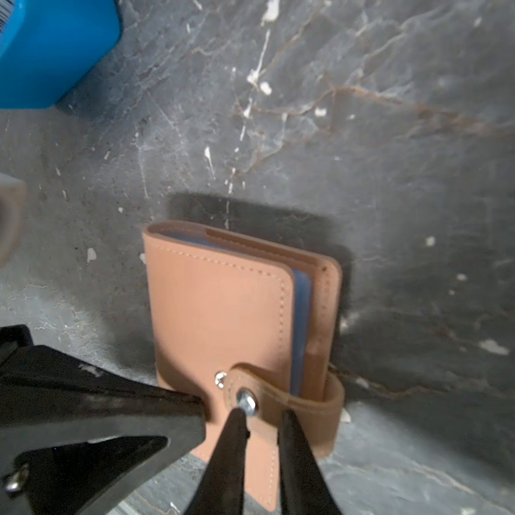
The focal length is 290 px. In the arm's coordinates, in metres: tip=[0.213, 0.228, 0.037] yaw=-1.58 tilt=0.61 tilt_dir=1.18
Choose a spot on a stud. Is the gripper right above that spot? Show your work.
Stud: pixel (220, 379)
Where the gripper would land: (265, 415)
Gap right in the picture ≈ -0.022 m
Gap up in the picture ≈ 0.003 m
Picture right, in the arm's axes = (cos(yaw), sin(yaw)) = (cos(-1.58), sin(-1.58)) = (-0.009, -1.000)
Picture up, in the arm's axes = (-sin(yaw), cos(yaw)) = (1.000, -0.009)
Move = gap right × picture right + gap up × picture up = -0.022 × (-0.009, -1.000) + 0.003 × (1.000, -0.009) = (0.003, 0.022) m
New position = tip + move = (0.213, 0.228) + (0.003, 0.022) = (0.216, 0.250) m
Distance to move = √(0.003² + 0.022²) = 0.022 m
Lined up (within 0.02 m)? 0.022 ≥ 0.02, so no
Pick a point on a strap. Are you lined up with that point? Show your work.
Strap: pixel (309, 406)
Where the gripper would land: (265, 415)
Gap right in the picture ≈ 0.014 m
Gap up in the picture ≈ 0.007 m
Picture right, in the arm's axes = (cos(yaw), sin(yaw)) = (cos(-1.58), sin(-1.58)) = (-0.009, -1.000)
Picture up, in the arm's axes = (-sin(yaw), cos(yaw)) = (1.000, -0.009)
Move = gap right × picture right + gap up × picture up = 0.014 × (-0.009, -1.000) + 0.007 × (1.000, -0.009) = (0.007, -0.014) m
New position = tip + move = (0.213, 0.228) + (0.007, -0.014) = (0.220, 0.214) m
Distance to move = √(0.007² + (-0.014)²) = 0.016 m
Lined up (within 0.02 m)? 0.016 < 0.02, so yes
